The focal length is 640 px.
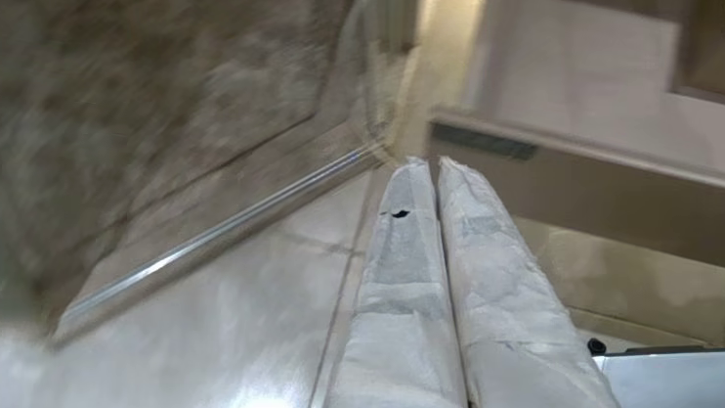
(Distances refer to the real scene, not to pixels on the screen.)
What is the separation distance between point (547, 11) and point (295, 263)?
1.644 ft

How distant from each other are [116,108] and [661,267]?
88.2cm

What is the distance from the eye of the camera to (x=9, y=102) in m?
1.031

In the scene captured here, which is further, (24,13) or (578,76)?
(24,13)

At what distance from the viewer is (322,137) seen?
0.999m

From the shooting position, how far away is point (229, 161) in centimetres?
99.8

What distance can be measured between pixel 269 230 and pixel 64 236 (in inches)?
12.03

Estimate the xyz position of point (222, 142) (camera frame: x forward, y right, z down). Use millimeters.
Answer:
(1007, -223, -95)

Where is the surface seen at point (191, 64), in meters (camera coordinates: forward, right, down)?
(1.044, -0.280, -0.226)

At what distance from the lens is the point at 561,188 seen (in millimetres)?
633

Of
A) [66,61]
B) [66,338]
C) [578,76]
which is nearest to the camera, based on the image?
[578,76]

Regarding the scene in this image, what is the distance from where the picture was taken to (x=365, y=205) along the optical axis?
0.972 meters

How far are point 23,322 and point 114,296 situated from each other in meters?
0.121

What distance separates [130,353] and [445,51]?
26.84 inches

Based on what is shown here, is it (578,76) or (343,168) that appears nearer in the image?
(578,76)

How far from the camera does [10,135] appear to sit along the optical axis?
1.016m

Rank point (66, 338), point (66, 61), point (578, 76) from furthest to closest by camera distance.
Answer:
point (66, 61) → point (66, 338) → point (578, 76)

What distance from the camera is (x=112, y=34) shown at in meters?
1.062

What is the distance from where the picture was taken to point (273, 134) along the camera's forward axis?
3.313 ft

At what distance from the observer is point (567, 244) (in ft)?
3.161

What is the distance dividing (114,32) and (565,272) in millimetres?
818

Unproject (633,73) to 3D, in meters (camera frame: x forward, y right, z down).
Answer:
(0.769, 0.326, -0.157)

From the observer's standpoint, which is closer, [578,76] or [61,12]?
[578,76]
